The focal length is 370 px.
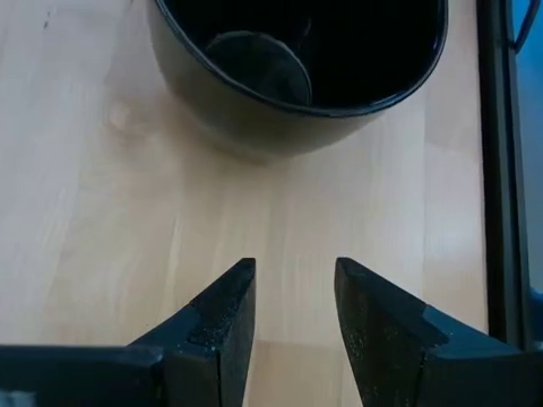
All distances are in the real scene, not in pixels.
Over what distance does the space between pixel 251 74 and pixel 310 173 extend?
6.4 centimetres

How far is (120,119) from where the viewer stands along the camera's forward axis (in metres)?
0.180

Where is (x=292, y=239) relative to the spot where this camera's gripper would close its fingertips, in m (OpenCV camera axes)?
(0.004, -0.002, 0.084)

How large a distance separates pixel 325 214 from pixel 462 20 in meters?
0.190

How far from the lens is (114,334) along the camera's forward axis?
6.22 inches

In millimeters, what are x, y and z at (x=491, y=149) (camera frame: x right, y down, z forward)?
(149, -36, 251)

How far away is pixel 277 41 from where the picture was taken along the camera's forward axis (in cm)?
21.4

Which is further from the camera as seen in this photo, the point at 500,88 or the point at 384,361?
the point at 500,88

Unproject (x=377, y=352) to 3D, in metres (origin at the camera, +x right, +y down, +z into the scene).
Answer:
(0.022, 0.031, 0.076)

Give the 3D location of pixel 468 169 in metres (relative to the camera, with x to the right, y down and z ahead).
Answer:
(0.128, -0.022, 0.242)

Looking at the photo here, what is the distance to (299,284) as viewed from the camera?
0.189 metres

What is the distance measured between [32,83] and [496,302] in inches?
11.14

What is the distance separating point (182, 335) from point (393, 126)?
20.4 centimetres

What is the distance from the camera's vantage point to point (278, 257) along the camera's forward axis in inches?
7.43

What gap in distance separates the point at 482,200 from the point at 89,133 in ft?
0.773

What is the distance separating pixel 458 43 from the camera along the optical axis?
0.265 m

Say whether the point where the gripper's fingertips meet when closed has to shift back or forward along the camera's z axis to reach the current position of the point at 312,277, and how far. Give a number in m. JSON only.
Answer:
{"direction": "forward", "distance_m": 0.082}

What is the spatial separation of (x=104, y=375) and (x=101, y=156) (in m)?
0.158

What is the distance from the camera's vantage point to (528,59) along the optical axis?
27.7cm

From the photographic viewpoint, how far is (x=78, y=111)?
175mm

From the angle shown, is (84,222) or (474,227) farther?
(474,227)

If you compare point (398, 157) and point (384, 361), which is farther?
point (398, 157)

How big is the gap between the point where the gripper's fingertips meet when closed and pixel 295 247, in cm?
8.4

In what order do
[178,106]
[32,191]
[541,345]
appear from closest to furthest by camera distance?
[32,191], [178,106], [541,345]

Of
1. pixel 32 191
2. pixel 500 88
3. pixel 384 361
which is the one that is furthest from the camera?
pixel 500 88

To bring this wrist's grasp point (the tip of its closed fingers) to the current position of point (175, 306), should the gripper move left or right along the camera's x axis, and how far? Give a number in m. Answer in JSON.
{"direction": "left", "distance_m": 0.051}

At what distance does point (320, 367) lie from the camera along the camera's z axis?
18.3 cm
